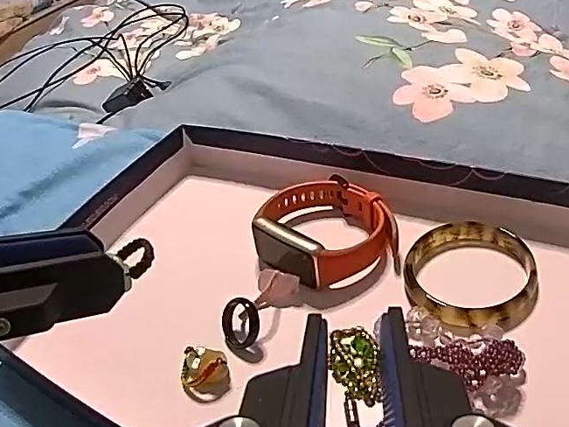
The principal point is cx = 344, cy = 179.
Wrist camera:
<question>Estimate where the orange smartwatch is relative to the camera in 3D, returning x, y, z in cm with axes x right, y up, z forward.</question>
<answer>(-3.2, -2.2, 24.8)</answer>
